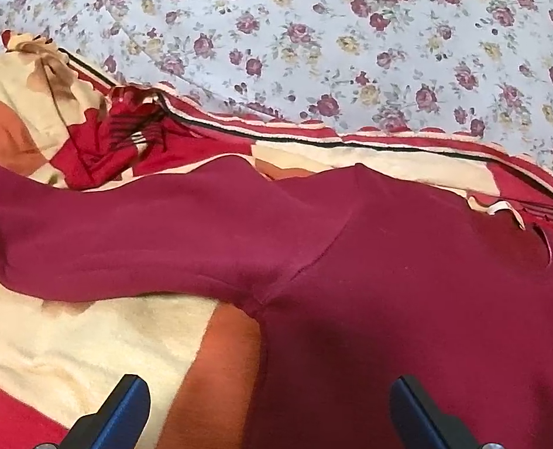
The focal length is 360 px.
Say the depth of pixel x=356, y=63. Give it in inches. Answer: 14.5
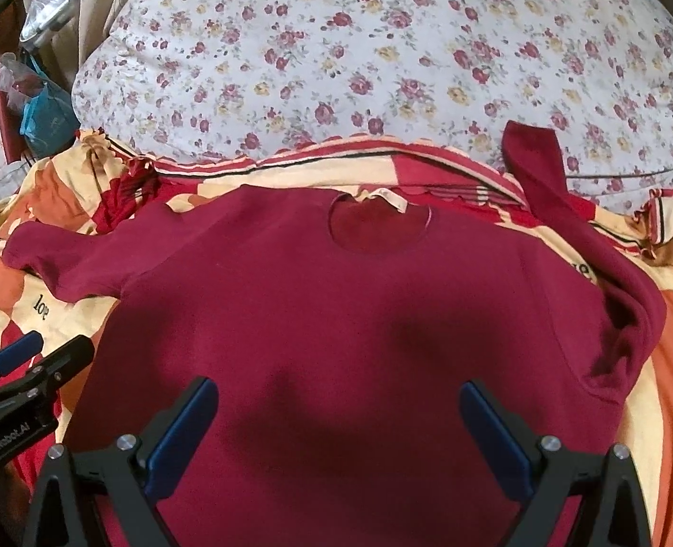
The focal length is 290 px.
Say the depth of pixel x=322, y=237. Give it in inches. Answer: 9.9
